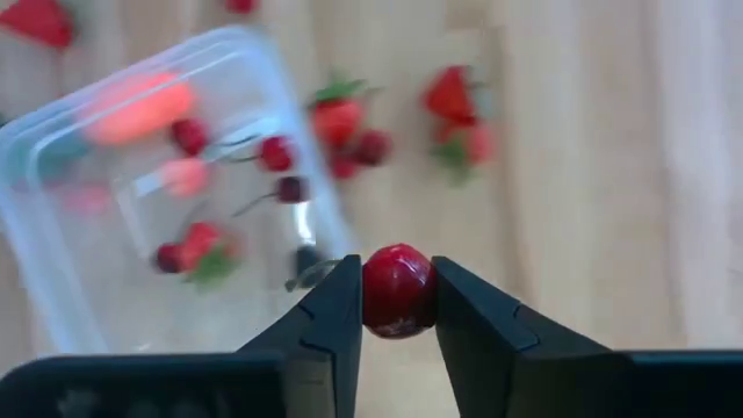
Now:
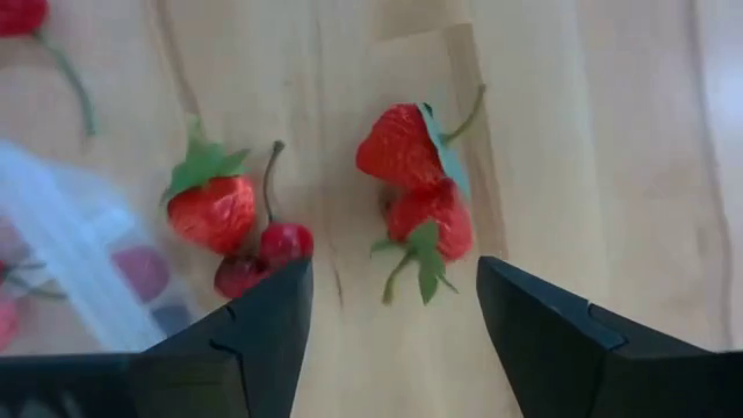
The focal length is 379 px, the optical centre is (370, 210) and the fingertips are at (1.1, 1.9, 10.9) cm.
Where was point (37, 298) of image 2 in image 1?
[223, 163]
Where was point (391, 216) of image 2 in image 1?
[442, 133]
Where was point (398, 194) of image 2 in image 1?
[448, 124]
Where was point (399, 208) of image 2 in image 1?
[447, 130]
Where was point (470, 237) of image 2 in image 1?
[490, 148]
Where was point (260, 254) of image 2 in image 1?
[362, 148]
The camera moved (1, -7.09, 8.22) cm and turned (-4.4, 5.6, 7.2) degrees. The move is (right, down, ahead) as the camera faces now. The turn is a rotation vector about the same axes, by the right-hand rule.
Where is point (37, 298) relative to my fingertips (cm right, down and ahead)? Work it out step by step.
In image 1: (223, 163)
Lens distortion: small
Without the rotation = (223, 163) rotated by (4.4, -5.6, -7.2) degrees = (170, 153)
Parallax in y = 153 − 298 = -145 px
Pixels from centre = 153 − 210 = -57 px
Depth = (focal length × move down − pixels from centre × move ahead) ÷ parallax = (379 × (-7.09) − (-57) × 8.22) ÷ (-145) = (-2687.11 − (-468.54)) ÷ (-145) = -2218.57 ÷ (-145) = 15.3 cm
Right of the camera ≈ -13.6 cm
Down from the camera ≈ 3.6 cm
From the fingertips = (right, down, depth) − fingertips = (-13.6, 3.6, 15.3) − (1.1, 1.9, 10.9) = (-14.7, 1.7, 4.4) cm
If I closed now, would that point be between the fingertips? no
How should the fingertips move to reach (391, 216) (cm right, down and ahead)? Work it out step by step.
In image 1: (442, 133)
Lens distortion: small
Without the rotation = (442, 133) rotated by (4.4, -5.6, -7.2) degrees = (393, 97)
Parallax in y = 97 − 216 = -119 px
Pixels from centre = 97 − 210 = -113 px
Depth = (focal length × move down − pixels from centre × move ahead) ÷ parallax = (379 × (-7.09) − (-113) × 8.22) ÷ (-119) = (-2687.11 − (-928.86)) ÷ (-119) = -1758.25 ÷ (-119) = 14.8 cm
Right of the camera = (x − centre x) × depth ÷ focal length = (391 − 370) × 14.8 ÷ 379 = 0.8 cm
Down from the camera = (y − centre y) × depth ÷ focal length = (216 − 210) × 14.8 ÷ 379 = 0.2 cm
From the fingertips = (right, down, depth) − fingertips = (0.8, 0.2, 14.8) − (1.1, 1.9, 10.9) = (-0.3, -1.7, 3.9) cm
If I closed now, would that point be between the fingertips? no
